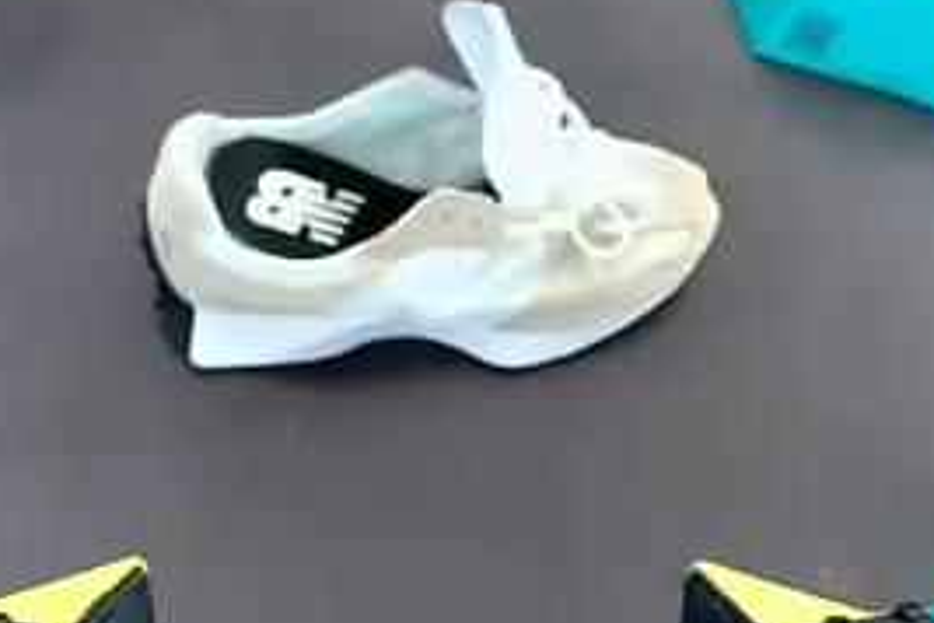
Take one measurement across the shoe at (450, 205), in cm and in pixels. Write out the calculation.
True size ≈ 23.9 cm
Edge pixels: (172, 328), (607, 136)
Size in pixels = √((607 - 172)² + (328 - 136)²) = 475 px
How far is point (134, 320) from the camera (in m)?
0.36
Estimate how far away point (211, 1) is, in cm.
46.5
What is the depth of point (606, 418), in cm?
36.6
